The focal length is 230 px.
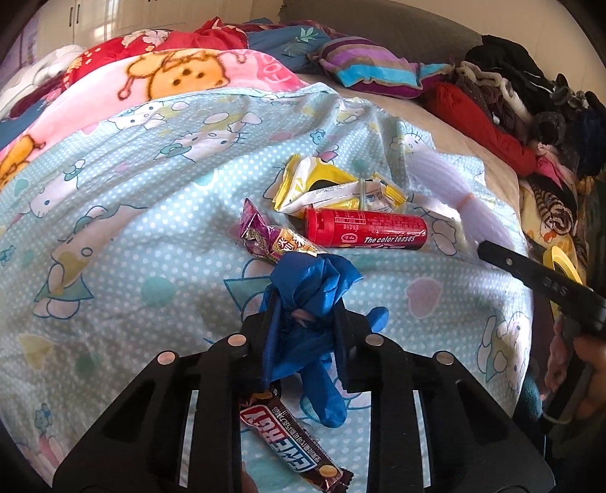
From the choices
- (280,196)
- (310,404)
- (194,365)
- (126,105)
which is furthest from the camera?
(126,105)

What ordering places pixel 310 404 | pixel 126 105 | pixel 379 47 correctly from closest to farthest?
pixel 310 404
pixel 126 105
pixel 379 47

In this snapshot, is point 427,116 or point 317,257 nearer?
point 317,257

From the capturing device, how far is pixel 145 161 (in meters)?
0.198

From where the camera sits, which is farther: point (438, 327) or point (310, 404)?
point (438, 327)

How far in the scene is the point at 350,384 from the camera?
6.3 centimetres

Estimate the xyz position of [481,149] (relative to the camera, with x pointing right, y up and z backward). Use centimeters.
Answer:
(57.0, 29.2, -53.9)

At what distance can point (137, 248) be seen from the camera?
0.118m

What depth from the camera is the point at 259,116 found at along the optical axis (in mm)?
283

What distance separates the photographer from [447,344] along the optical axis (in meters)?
0.127

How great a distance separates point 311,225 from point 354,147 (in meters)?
0.160

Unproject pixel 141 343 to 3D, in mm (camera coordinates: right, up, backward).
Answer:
(-92, -58, -101)

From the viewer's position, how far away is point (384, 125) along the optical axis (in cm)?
31.9

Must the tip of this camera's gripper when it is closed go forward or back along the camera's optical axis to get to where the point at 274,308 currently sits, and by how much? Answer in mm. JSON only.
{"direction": "back", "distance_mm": 33}

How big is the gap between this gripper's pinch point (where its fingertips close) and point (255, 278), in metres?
0.032

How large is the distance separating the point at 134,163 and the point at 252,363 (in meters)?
0.241

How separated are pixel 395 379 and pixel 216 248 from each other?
122mm

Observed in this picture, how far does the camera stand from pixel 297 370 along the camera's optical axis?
9.3 centimetres

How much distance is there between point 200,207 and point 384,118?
0.336 m

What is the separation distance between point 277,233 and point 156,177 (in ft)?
0.449

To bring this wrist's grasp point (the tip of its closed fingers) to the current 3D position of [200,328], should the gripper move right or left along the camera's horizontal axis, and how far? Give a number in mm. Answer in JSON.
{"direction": "left", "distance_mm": 57}

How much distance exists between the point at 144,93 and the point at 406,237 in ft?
1.407

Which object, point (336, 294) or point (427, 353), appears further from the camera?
point (427, 353)

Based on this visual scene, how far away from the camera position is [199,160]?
20.6 centimetres

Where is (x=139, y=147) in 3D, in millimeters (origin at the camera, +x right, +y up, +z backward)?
(-194, 112, -211)

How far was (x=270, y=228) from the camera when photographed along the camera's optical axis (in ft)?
0.456

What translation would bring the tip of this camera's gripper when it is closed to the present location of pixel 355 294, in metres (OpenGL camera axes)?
(0.034, 0.001, -0.015)
